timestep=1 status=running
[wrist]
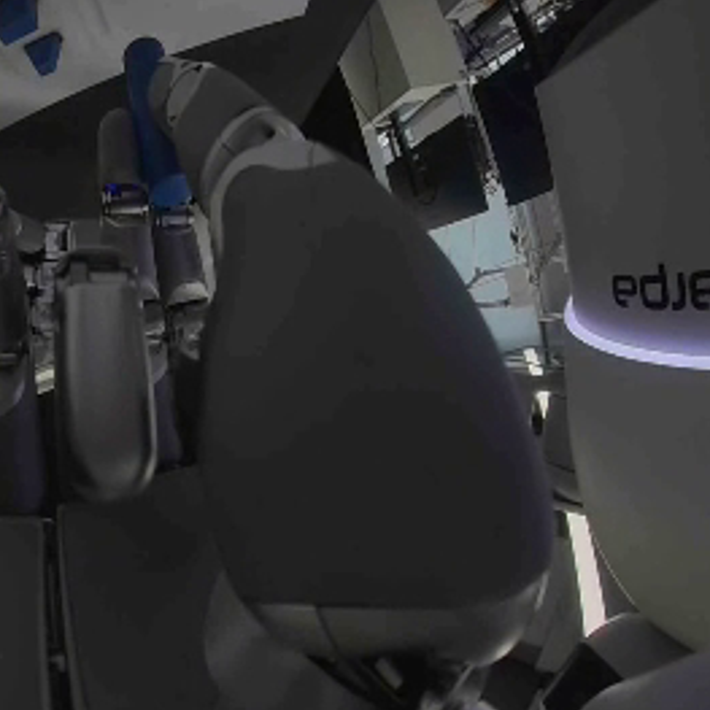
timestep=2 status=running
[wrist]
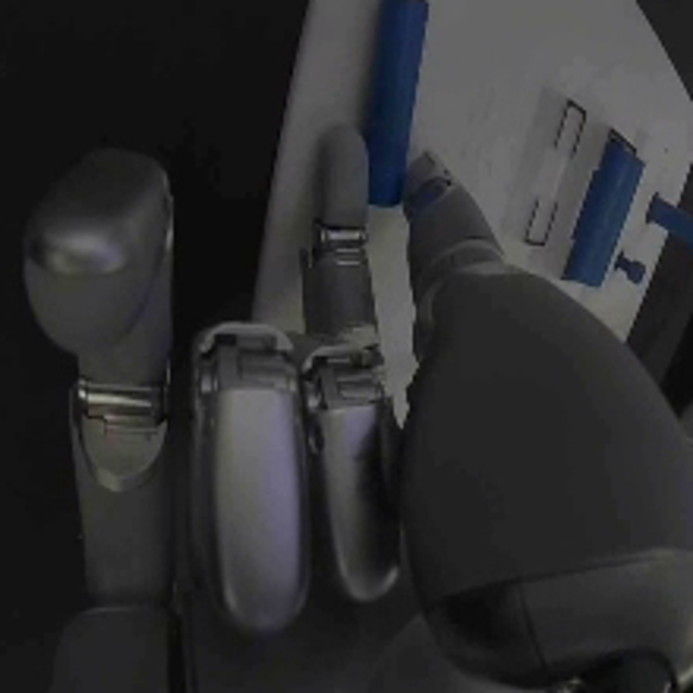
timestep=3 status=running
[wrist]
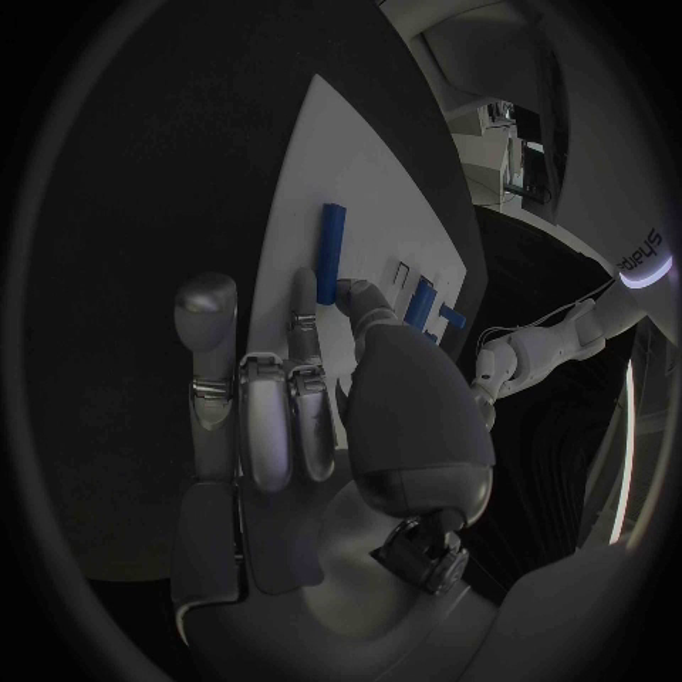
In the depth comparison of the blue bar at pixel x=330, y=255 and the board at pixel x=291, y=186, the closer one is the board.
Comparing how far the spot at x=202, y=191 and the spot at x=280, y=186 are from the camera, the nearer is the spot at x=202, y=191.
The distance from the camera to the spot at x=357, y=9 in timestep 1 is 28.5 centimetres.
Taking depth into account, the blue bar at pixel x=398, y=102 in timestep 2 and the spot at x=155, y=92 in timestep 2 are 6.6 centimetres apart.
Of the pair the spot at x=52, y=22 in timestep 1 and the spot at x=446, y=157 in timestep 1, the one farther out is the spot at x=446, y=157 in timestep 1.
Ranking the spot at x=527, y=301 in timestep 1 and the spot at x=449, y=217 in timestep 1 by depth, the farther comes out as the spot at x=527, y=301 in timestep 1.
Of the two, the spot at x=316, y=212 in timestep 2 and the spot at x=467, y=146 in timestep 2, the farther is the spot at x=467, y=146 in timestep 2.
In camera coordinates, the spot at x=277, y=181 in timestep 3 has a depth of 9.0 centimetres.
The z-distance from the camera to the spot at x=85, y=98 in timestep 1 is 19.9 centimetres.
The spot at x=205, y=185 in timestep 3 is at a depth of 6.9 centimetres.
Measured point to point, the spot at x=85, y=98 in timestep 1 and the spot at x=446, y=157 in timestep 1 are 157.2 centimetres apart.
